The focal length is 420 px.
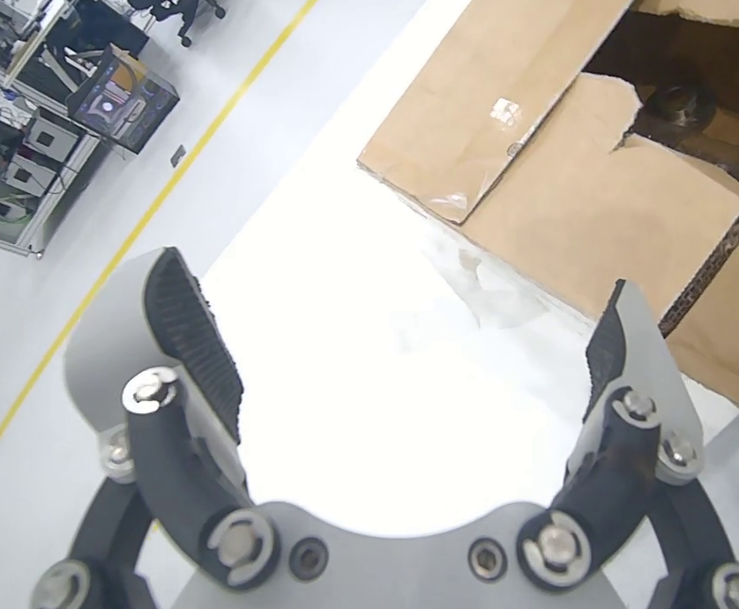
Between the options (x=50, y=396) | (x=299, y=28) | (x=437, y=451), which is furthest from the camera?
(x=50, y=396)

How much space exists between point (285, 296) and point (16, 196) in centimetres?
337.4

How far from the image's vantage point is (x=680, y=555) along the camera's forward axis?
75 millimetres

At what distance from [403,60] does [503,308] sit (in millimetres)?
389

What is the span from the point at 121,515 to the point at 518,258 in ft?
0.645

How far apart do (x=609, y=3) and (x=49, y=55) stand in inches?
126.97

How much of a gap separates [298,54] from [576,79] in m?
2.074

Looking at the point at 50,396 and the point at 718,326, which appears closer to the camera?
the point at 718,326

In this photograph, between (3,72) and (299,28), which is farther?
(3,72)

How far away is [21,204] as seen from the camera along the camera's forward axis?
2.928m

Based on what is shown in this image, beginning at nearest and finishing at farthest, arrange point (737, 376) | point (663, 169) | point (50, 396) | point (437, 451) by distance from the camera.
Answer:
point (737, 376) < point (663, 169) < point (437, 451) < point (50, 396)

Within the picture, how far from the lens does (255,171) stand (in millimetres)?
1837

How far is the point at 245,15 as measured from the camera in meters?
2.426

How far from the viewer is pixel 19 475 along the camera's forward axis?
2306 millimetres

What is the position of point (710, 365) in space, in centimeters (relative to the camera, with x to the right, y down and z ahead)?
(13.9, 2.6, 16.0)

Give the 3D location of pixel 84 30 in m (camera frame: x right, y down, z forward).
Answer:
(-2.302, -2.179, 3.209)

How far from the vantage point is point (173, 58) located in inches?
113.33

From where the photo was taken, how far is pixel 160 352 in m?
0.087

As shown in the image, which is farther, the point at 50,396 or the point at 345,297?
the point at 50,396

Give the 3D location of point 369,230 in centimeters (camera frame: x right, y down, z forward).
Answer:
(0.0, -9.0, 51.4)

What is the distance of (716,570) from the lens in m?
0.069

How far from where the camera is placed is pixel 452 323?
1.367 feet

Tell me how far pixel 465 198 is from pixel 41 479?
2.686 metres
